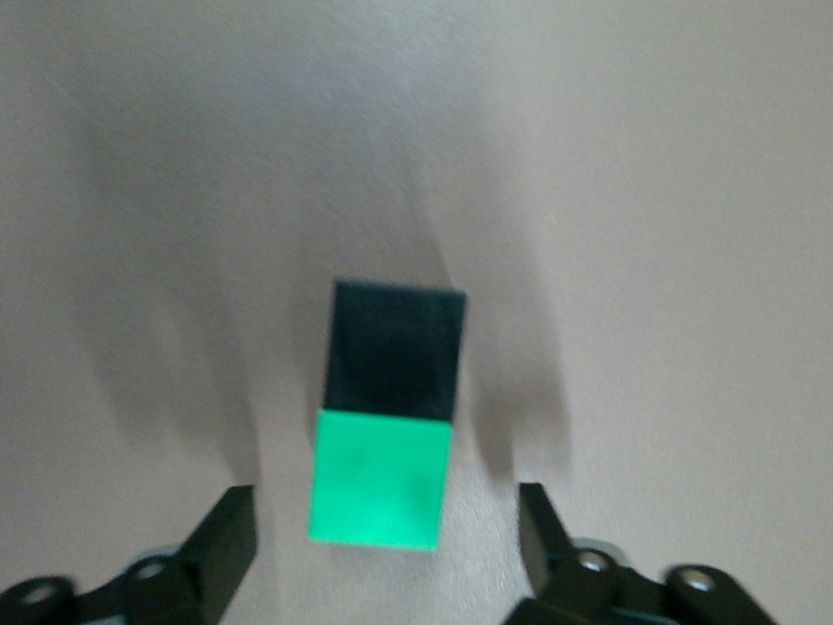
Prompt: Quick sanity check: is the small bright green matte cube at (380, 462) closer than 3 centimetres to the end effector tips? Yes or no?
Response: No.

Prompt: If I wanted my jaws lined up with the small matte black cube at (395, 335), how far would I slide sideways, in centimeters?
Response: Right: 0.5 centimetres.

Prompt: From where this photo was taken, how far away is the small matte black cube at (395, 335), in centimeters?
Response: 12.2 centimetres.

Prompt: Homework: given the wrist camera view, must the robot's hand move up or down to point directly at the small matte black cube at (395, 335)?
Response: Up.

